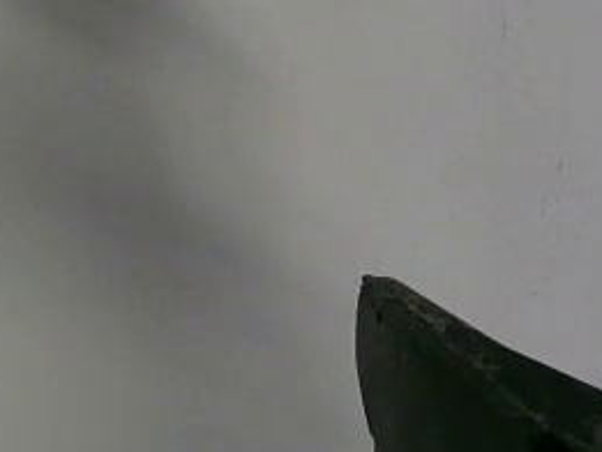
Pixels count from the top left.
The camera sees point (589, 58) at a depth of 79.6 centimetres.
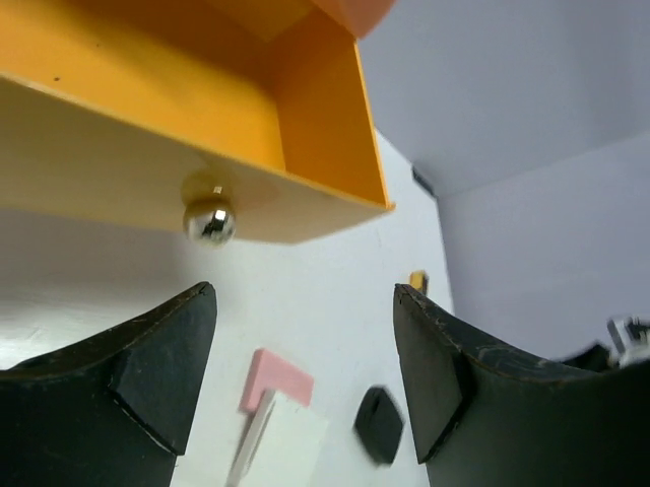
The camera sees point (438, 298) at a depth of 73.5 centimetres.
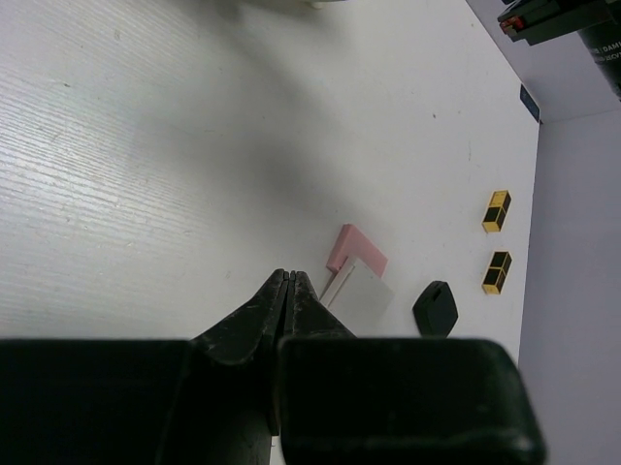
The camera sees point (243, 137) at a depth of 32.4 centimetres.
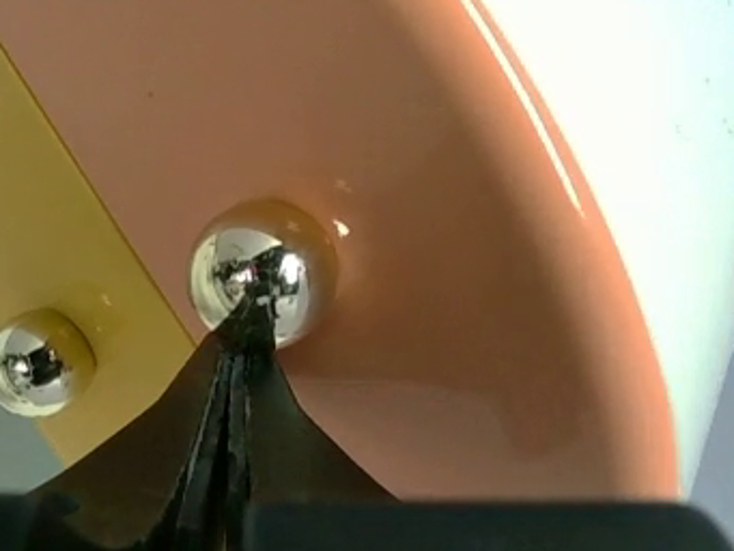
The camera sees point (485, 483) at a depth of 13.6 centimetres.
